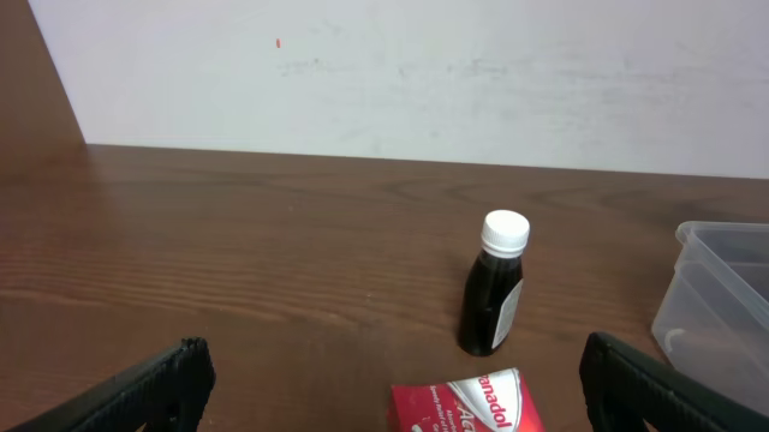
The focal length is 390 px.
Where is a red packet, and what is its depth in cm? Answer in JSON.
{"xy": [478, 403], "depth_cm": 22.9}
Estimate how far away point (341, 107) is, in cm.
57.2
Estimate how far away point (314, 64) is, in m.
0.541
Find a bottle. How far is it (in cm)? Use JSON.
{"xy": [495, 280], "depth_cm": 26.8}
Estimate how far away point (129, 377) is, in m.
0.070
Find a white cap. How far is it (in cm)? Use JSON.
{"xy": [506, 226], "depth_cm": 25.6}
